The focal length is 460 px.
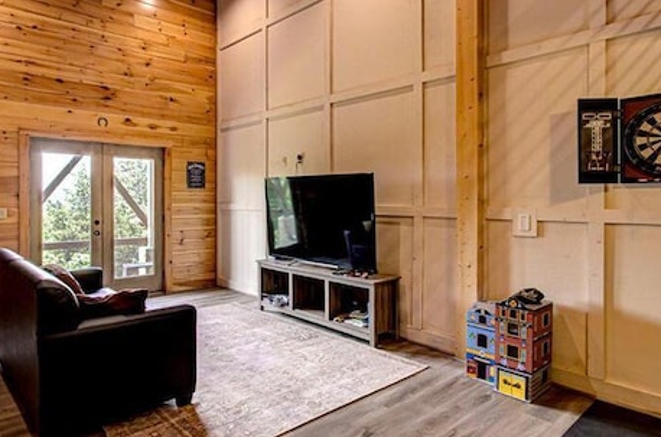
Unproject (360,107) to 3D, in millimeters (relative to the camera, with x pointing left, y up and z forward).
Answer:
(-285, 1116, 4683)

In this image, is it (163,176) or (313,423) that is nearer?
(313,423)

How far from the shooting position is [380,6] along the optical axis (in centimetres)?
450

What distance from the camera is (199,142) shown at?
6607 millimetres

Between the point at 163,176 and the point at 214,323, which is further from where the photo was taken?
the point at 163,176

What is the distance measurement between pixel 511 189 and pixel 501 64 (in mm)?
962

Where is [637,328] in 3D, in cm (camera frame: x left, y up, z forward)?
(-191, -69, 299)

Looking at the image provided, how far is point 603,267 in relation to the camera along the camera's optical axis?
3100 millimetres

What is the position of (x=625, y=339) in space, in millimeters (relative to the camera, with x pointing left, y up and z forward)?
(-1872, -778, 3039)

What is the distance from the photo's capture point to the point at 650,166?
2.92m

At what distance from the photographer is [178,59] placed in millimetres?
6325

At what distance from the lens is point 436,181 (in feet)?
13.4

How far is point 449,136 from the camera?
13.0 feet

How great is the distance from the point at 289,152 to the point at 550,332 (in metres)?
3.42

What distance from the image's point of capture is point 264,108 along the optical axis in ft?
19.3

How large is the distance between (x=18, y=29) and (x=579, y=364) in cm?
636

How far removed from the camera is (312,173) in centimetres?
519

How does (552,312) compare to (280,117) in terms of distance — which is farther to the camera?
(280,117)

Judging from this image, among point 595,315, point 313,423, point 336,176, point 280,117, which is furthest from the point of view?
point 280,117

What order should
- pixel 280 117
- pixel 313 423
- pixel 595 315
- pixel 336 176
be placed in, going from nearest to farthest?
pixel 313 423 → pixel 595 315 → pixel 336 176 → pixel 280 117

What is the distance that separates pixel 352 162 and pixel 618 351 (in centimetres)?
275

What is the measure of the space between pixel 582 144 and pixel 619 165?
0.25 m

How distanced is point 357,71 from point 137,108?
3067mm
